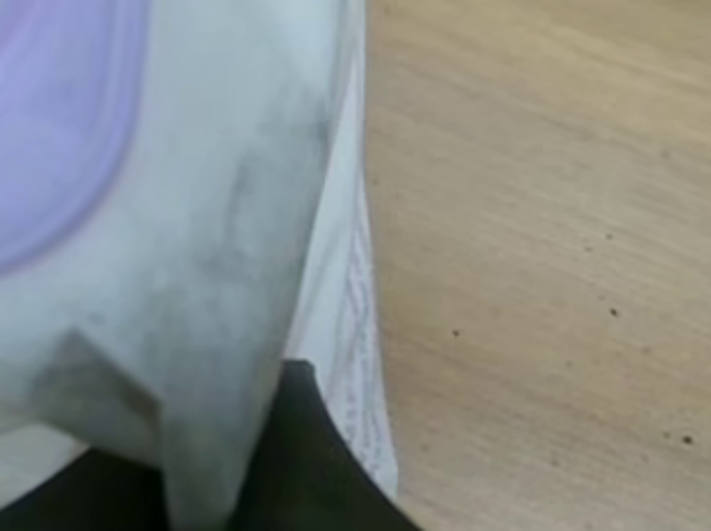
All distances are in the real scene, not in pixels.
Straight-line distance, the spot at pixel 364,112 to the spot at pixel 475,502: 0.077 metres.
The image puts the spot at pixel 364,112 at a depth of 0.175 metres.
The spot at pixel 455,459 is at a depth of 0.154 metres.
